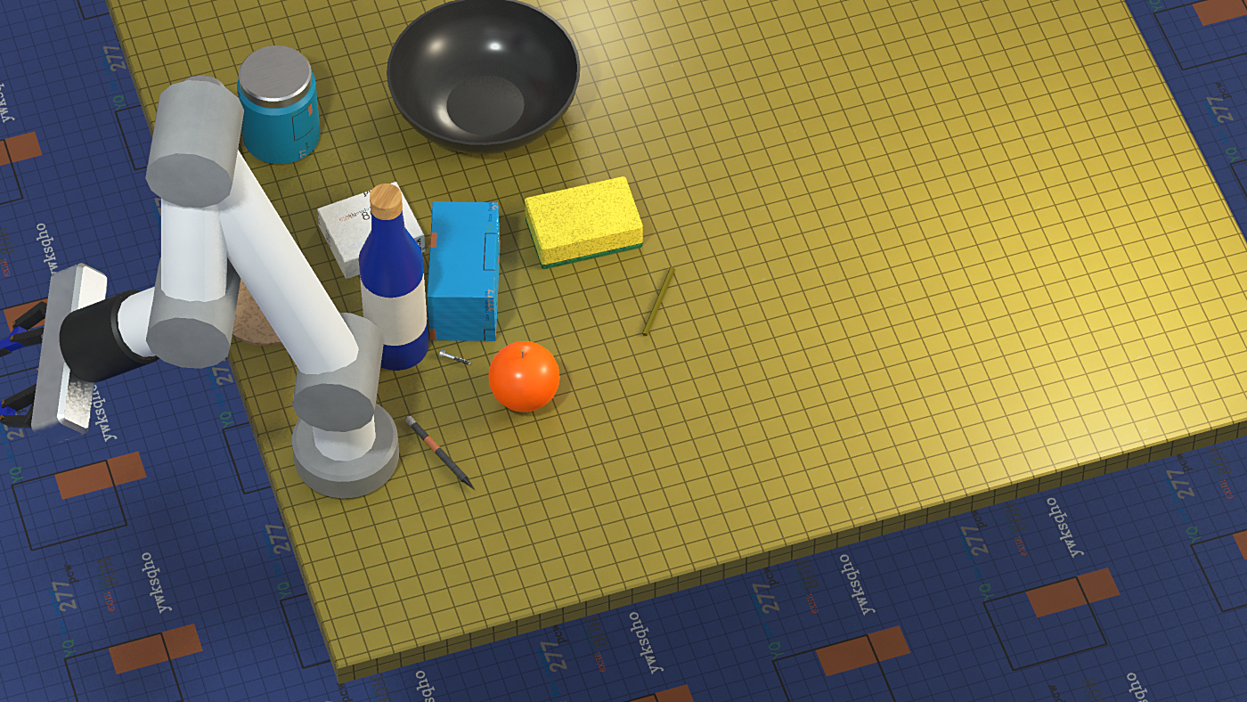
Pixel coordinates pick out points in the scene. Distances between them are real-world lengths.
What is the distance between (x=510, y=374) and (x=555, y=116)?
0.316 meters

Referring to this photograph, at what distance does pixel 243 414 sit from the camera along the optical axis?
5.733 meters

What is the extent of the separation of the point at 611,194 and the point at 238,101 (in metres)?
0.600

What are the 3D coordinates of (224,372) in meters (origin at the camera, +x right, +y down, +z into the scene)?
(-0.464, 0.025, 5.769)

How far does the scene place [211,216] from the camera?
4.358m

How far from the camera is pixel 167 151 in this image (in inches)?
168.77

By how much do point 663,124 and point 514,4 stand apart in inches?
7.60

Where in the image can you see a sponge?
(583,223)

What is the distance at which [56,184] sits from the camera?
593.9 cm

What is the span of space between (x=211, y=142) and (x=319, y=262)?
556 millimetres

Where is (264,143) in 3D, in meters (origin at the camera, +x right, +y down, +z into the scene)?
(-0.353, -0.204, 4.882)

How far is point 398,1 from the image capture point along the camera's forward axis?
16.525 feet

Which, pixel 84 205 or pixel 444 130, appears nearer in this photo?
pixel 444 130

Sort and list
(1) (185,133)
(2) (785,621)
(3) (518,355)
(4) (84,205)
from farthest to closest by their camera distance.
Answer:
(4) (84,205) → (2) (785,621) → (3) (518,355) → (1) (185,133)

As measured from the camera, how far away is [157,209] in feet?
19.405

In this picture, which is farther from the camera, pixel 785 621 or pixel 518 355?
pixel 785 621

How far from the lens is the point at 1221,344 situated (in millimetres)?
4766

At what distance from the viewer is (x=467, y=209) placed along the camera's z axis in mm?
4784
